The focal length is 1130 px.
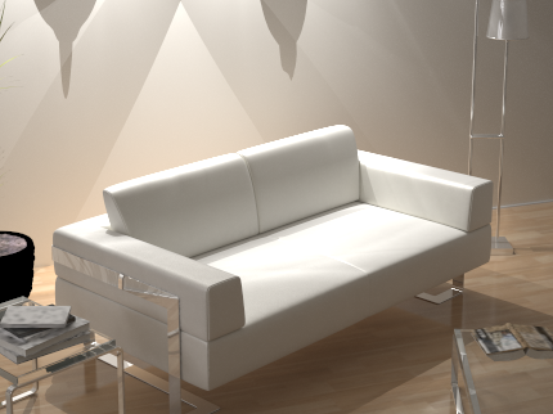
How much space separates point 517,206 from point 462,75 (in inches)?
35.2

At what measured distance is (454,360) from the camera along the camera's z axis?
441 centimetres

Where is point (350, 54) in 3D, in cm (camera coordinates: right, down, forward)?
(39, -81, 592)

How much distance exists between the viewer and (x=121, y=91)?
5.50 m

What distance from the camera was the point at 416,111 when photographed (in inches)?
243

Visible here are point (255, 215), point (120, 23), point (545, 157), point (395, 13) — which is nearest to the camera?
point (255, 215)

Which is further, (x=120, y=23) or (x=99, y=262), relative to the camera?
(x=120, y=23)

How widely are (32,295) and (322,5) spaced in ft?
6.77

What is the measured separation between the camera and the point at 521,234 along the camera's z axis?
6.12 m

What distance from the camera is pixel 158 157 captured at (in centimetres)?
568

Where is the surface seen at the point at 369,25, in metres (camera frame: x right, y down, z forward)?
(0.49, -0.96, 5.91)

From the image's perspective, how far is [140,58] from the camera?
18.0 ft

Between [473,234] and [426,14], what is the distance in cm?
151

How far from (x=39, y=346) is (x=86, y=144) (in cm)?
197

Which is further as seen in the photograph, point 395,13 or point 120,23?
point 395,13

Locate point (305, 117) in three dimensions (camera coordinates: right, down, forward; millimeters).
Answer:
(151, -473, 5924)

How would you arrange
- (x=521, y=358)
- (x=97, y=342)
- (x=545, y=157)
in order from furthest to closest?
1. (x=545, y=157)
2. (x=521, y=358)
3. (x=97, y=342)

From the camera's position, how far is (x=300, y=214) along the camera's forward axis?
507cm

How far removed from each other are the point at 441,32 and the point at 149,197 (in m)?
2.32

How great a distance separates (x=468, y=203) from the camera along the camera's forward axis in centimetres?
498

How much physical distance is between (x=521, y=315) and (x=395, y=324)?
577 millimetres

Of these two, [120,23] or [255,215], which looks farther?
[120,23]

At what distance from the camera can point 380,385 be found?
14.6ft
